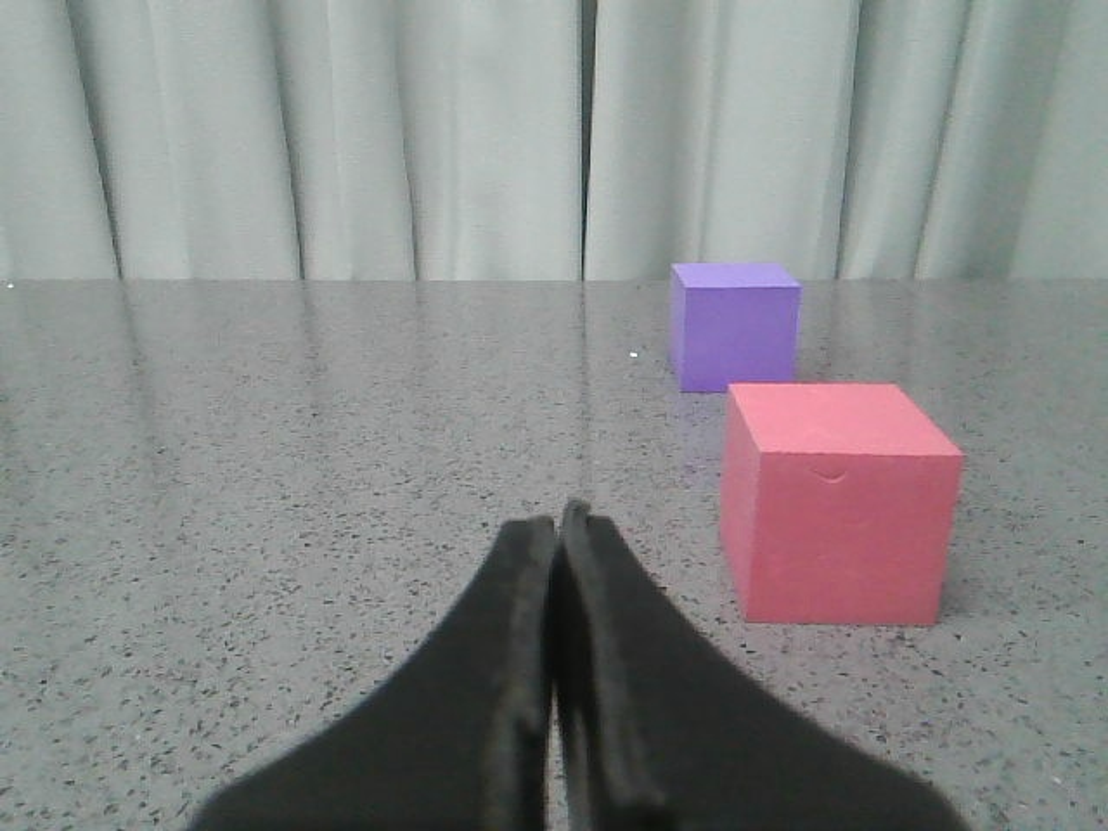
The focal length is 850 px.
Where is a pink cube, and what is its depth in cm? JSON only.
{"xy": [840, 475], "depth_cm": 25.6}
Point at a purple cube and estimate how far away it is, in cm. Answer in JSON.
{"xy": [733, 310], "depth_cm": 45.1}
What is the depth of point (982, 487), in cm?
36.0
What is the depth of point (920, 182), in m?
0.697
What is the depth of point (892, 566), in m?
0.266
